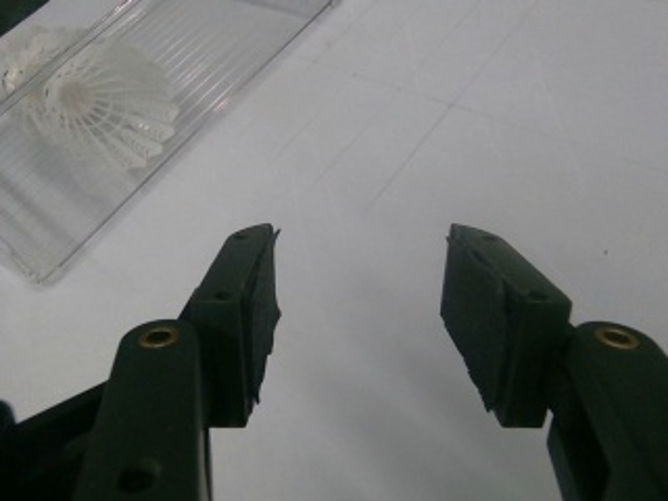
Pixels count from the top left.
Query: Work out how far pixel (499,130) is from the camera's viewpoint.
Result: Somewhere near 208 mm.
Query: Could you work out the distance between pixel (370,203) and pixel (63,395)?
Result: The distance is about 155 mm.
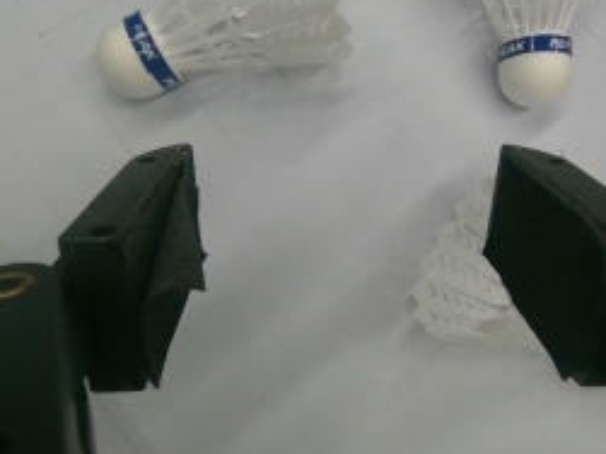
Query: Work out how far pixel (496,418) is from the camera's viewpoint.
Result: Somewhere near 169 mm.
Query: Could you work out the distance between pixel (360,375) and pixel (496,418)?
Result: The distance is about 47 mm.
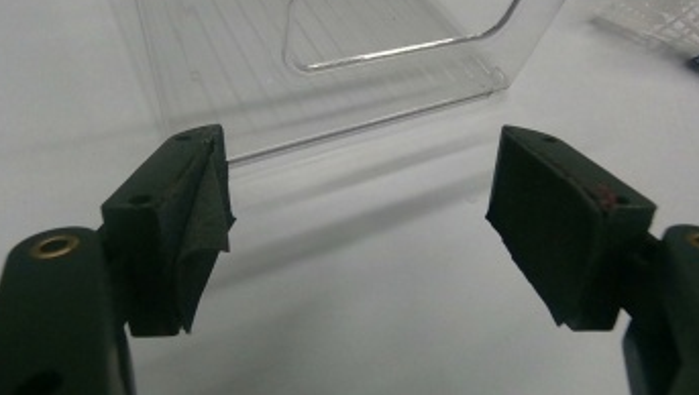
Query: Work out how far pixel (551,188) is from the camera's viewpoint.
Result: Somewhere near 87 mm.
Query: Could you work out the distance between pixel (400,9) and pixel (457,389)?
Result: The distance is about 184 mm.
